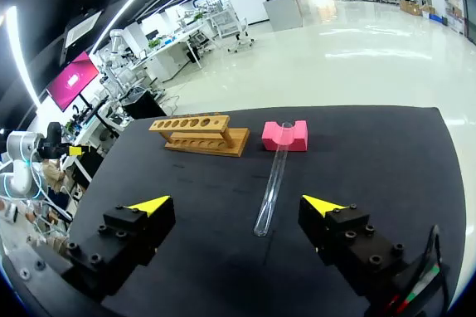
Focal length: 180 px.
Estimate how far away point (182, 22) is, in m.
3.952
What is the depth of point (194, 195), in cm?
33.1
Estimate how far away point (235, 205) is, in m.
0.287
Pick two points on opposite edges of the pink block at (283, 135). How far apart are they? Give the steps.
True span ~ 8.1 cm
Edge pixels: (262, 135), (307, 135)
Span in the image = 307 - 262 = 45 px
